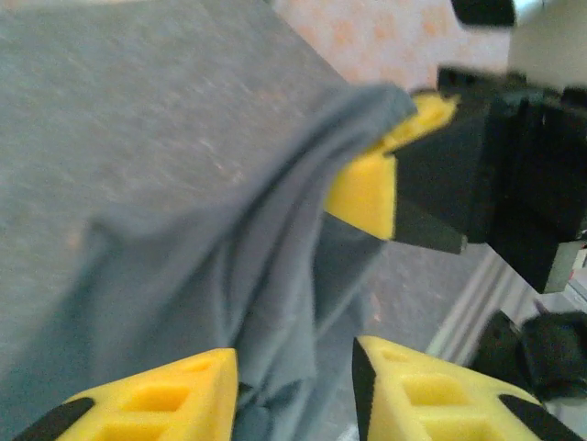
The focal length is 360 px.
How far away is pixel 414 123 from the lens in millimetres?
139

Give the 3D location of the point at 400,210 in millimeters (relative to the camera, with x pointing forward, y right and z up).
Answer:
(136, 42, 4)

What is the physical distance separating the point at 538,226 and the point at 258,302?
4.70 inches

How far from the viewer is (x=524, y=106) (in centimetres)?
12.3

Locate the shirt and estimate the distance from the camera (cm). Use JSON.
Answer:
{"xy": [229, 266], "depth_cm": 16.6}

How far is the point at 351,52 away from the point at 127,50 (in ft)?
1.416

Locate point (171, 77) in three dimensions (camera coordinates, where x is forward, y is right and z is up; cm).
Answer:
(53.3, -17.4, 21.3)

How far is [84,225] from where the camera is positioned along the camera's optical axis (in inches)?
14.87

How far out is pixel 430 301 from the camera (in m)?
0.504

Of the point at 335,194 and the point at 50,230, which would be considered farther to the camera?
the point at 50,230

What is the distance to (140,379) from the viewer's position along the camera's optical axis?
0.068 meters

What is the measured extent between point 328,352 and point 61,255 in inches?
11.45

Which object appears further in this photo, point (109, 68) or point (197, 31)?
point (197, 31)

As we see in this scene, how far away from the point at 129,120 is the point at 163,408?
46.9 centimetres

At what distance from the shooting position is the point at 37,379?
29.9 cm

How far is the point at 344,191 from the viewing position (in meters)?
0.140

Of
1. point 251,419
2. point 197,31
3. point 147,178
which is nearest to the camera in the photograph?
point 251,419

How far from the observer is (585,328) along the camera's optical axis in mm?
367
